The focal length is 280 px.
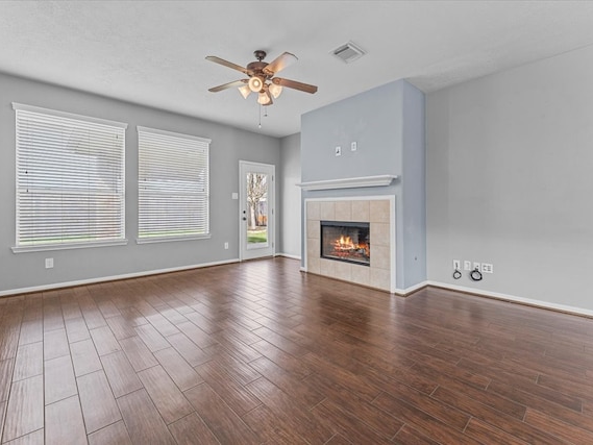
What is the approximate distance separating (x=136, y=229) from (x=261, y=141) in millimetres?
3299

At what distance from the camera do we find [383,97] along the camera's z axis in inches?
154

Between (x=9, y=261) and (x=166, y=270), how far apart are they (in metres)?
1.99

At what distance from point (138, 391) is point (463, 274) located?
392 cm

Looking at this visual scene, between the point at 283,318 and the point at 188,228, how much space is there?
10.6 ft

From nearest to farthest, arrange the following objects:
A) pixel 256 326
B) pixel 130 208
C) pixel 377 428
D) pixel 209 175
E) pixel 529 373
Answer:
pixel 377 428 < pixel 529 373 < pixel 256 326 < pixel 130 208 < pixel 209 175

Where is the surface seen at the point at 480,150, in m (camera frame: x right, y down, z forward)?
(2.42, -0.94, 3.66)

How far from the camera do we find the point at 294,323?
2.76m

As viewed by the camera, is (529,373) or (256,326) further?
(256,326)

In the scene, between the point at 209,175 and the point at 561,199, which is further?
the point at 209,175

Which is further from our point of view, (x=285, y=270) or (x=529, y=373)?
(x=285, y=270)

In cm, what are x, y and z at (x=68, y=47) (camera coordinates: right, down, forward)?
(-243, -187, 294)

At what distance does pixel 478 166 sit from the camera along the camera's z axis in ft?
12.1

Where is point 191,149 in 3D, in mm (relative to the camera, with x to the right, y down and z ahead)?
(-2019, -1397, 5308)

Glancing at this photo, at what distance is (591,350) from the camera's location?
89.1 inches

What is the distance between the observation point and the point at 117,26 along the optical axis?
262cm

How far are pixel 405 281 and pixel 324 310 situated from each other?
132 centimetres

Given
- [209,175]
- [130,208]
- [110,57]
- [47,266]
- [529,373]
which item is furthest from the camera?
[209,175]

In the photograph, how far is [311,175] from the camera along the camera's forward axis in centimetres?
502

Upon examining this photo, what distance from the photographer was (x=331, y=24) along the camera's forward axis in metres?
2.61

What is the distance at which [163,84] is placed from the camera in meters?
3.87

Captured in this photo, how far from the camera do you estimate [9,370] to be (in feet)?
6.42

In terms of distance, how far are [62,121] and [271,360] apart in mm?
4412
